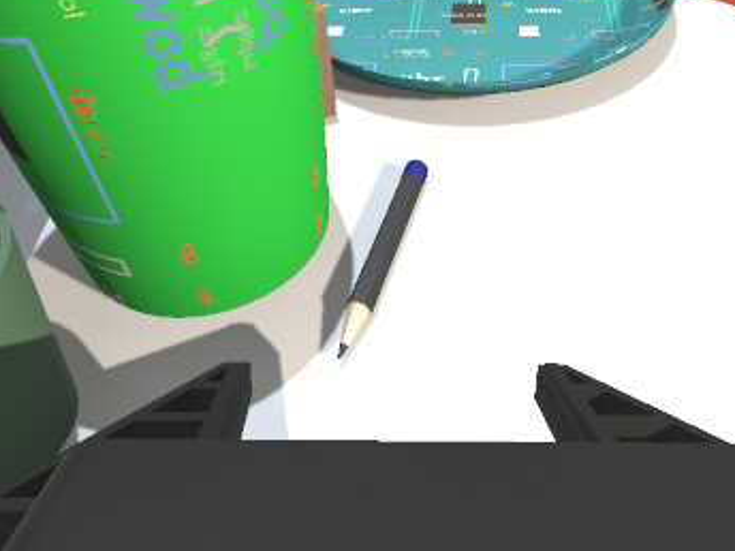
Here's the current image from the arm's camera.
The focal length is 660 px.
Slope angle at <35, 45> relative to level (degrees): 90 deg
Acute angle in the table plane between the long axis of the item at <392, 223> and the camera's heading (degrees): 22 deg
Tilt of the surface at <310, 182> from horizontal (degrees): 87 deg
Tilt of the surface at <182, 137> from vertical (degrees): 2 deg
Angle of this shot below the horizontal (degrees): 50 deg
